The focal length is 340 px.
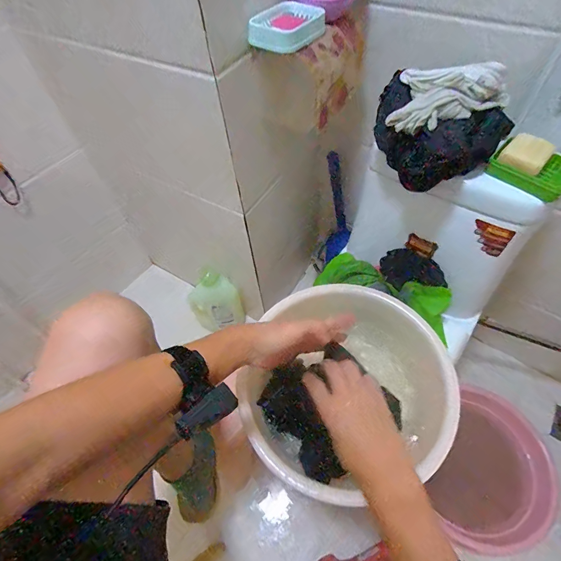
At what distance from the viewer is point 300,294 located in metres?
0.645

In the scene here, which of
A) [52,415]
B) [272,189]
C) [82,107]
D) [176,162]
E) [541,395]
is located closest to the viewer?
[52,415]

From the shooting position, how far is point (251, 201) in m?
0.774

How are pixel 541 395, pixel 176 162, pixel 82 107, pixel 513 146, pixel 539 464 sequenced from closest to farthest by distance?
pixel 82 107 < pixel 513 146 < pixel 176 162 < pixel 539 464 < pixel 541 395

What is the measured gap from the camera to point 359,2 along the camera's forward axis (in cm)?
62.5

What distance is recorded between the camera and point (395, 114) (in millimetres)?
529

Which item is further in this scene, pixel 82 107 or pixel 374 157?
pixel 374 157

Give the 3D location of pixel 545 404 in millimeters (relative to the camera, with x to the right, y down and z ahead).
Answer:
(885, 414, 1130)

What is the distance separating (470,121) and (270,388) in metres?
0.537

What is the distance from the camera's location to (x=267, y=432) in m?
0.556

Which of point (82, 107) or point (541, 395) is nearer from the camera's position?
point (82, 107)

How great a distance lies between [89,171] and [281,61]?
1.178 ft

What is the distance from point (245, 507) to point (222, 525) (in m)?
0.074

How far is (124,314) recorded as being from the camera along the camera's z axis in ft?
1.517

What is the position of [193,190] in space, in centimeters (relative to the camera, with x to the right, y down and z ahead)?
(-17.9, -18.5, 69.5)

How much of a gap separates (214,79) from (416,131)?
1.088 feet

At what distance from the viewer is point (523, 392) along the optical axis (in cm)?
117.1

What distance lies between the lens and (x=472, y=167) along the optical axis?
56.3 cm

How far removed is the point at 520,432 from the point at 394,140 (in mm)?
886

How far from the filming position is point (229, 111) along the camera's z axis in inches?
23.78

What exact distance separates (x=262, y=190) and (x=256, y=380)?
417 mm

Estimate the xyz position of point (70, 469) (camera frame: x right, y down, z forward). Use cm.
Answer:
(-19.1, 17.2, 30.8)

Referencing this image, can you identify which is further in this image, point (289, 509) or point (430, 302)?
point (289, 509)
